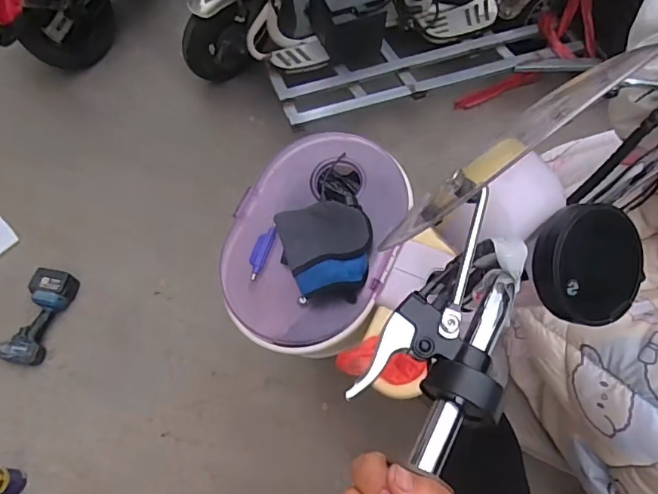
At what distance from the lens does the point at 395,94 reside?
1.639 meters

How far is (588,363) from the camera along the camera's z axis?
27.63 inches

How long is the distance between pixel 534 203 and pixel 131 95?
186.0 cm

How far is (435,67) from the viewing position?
1.777 meters

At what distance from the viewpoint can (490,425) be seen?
27.79 inches

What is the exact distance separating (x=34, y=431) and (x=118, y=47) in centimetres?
148.1

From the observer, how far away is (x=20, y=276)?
5.168 ft

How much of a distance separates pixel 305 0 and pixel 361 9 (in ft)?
1.051

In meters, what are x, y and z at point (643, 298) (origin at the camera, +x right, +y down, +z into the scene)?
(0.441, 0.073, 0.694)

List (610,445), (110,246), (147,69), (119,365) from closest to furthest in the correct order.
1. (610,445)
2. (119,365)
3. (110,246)
4. (147,69)

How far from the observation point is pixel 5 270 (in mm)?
1584

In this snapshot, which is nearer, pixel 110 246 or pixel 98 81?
pixel 110 246

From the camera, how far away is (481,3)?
6.086 ft

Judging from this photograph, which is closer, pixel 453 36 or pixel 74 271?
pixel 74 271

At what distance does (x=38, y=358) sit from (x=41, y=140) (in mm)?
815

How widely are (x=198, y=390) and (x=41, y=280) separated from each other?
0.581 metres

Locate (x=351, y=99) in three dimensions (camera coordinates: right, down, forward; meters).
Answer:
(0.075, -0.499, 1.672)

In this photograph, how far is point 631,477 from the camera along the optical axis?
709mm

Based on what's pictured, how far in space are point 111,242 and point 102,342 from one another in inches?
13.02

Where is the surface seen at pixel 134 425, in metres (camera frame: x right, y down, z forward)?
(-0.517, 0.475, 1.315)

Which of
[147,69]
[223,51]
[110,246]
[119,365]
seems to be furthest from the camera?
[147,69]

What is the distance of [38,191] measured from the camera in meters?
1.641

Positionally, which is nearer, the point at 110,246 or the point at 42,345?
the point at 42,345
